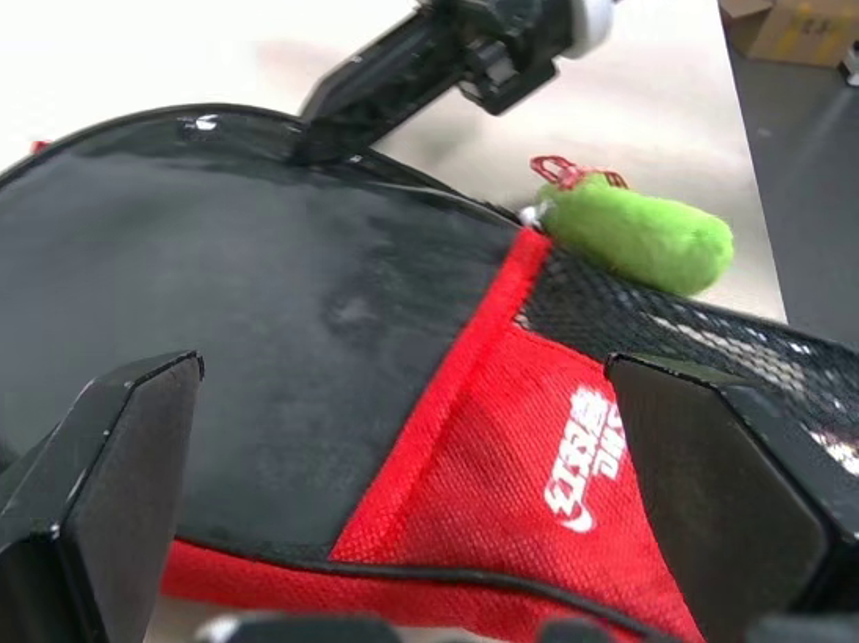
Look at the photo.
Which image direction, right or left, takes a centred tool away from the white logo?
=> left
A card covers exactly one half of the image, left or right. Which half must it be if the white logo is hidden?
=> right
